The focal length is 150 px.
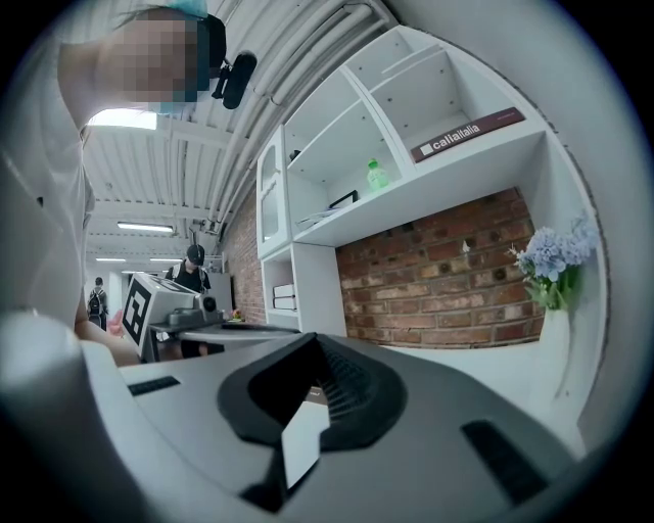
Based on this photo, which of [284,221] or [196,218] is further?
[196,218]

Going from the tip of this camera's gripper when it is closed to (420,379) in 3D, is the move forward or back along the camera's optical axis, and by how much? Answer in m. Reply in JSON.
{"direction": "back", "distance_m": 0.059}

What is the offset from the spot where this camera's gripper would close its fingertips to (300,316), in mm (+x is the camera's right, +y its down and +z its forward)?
(-50, 132, 388)

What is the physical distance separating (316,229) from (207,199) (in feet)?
10.00

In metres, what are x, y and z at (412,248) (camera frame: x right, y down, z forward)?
(0.345, -0.043, 0.515)

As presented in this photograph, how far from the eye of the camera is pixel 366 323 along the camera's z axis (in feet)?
2.13

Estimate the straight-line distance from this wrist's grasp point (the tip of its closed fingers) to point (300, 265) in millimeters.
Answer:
438

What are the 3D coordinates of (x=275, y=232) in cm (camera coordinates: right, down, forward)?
(-17.5, -11.5, 61.7)

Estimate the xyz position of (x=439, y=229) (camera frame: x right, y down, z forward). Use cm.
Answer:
(41.3, -10.6, 44.1)

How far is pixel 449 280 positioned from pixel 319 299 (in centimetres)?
45.8

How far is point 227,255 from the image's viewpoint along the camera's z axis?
9.515 ft

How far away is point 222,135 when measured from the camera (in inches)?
50.75

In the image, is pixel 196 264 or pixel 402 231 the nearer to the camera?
pixel 402 231

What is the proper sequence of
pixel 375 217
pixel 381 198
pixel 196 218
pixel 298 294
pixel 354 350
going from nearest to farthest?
pixel 354 350, pixel 381 198, pixel 375 217, pixel 298 294, pixel 196 218

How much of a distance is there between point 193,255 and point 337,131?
4.927 feet

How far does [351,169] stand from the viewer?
0.62 metres

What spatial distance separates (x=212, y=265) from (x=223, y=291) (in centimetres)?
51.5

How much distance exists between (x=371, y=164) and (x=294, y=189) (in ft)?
1.02

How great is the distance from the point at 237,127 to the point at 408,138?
1.42 m

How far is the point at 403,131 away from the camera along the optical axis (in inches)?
16.46

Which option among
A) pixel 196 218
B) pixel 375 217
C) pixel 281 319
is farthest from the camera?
pixel 196 218

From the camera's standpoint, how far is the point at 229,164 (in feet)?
4.75

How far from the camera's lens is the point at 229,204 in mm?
2156

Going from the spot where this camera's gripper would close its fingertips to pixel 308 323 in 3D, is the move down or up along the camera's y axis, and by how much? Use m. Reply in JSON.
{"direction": "down", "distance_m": 0.163}

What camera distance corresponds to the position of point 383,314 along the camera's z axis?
591 mm

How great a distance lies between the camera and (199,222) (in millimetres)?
2942

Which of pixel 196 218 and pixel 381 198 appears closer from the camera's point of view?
pixel 381 198
